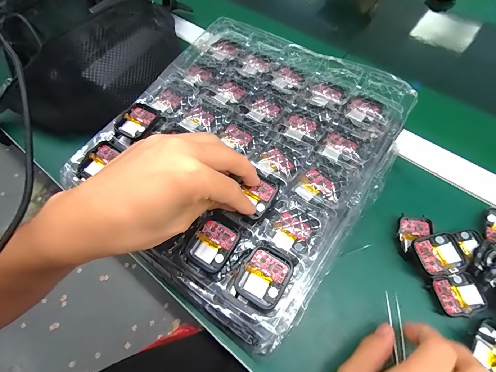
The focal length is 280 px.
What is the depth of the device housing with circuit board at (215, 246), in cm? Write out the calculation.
Edges: (223, 225), (198, 266)
Physical size ≈ 4.2 cm
Apparent size = √((223 - 198)² + (266 - 225)²) = 48 px
Distance from the camera = focal length · physical size / apparent size = 280 · 4.2 / 48 = 24.5 cm
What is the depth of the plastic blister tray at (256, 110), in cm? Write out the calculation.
Edges: (394, 75), (202, 310)
Physical size ≈ 32.3 cm
Apparent size = √((394 - 202)² + (310 - 75)²) = 303 px
Distance from the camera = focal length · physical size / apparent size = 280 · 32.3 / 303 = 29.8 cm
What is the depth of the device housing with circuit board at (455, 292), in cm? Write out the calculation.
Edges: (435, 294), (483, 294)
Physical size ≈ 4.7 cm
Apparent size = 483 - 435 = 48 px
Distance from the camera = focal length · physical size / apparent size = 280 · 4.7 / 48 = 27.4 cm
